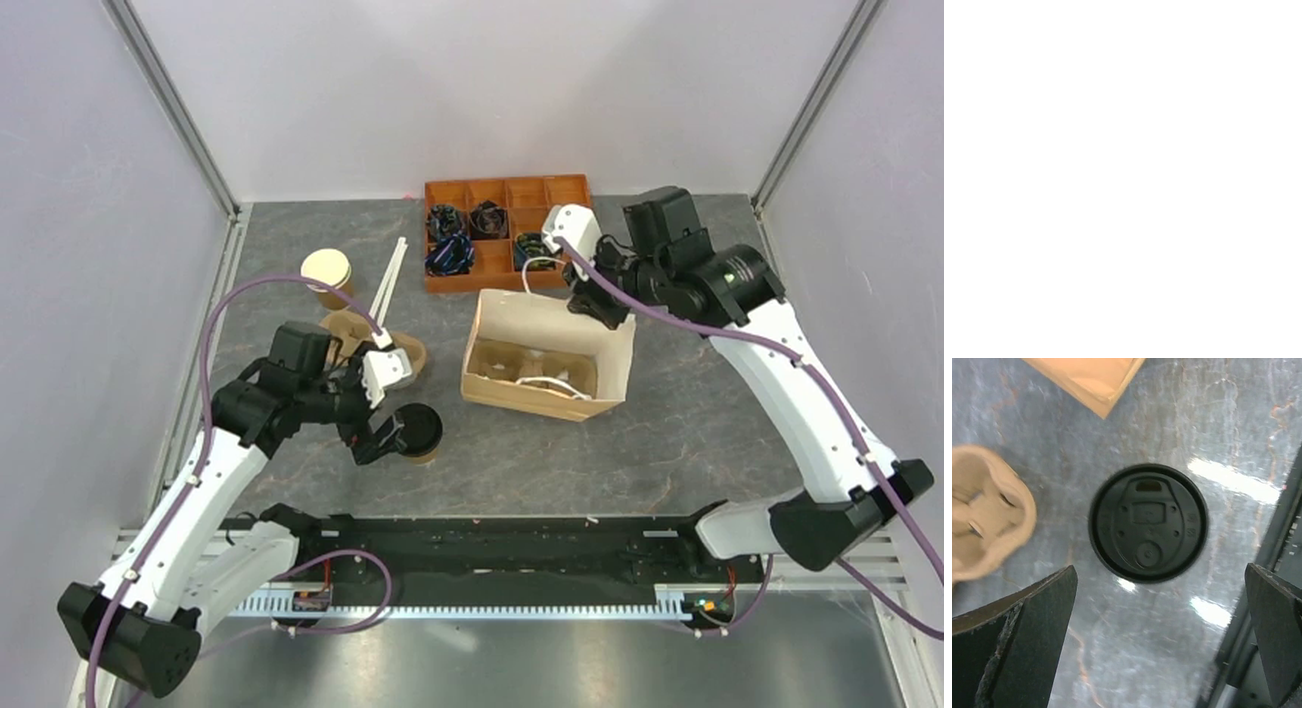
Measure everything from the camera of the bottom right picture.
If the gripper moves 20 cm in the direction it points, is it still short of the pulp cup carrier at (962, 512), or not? No.
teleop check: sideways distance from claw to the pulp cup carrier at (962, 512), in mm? Around 198 mm to the left.
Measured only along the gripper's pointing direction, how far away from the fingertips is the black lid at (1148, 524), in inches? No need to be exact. Close to 2 in.
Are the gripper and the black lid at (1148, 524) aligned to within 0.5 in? No.
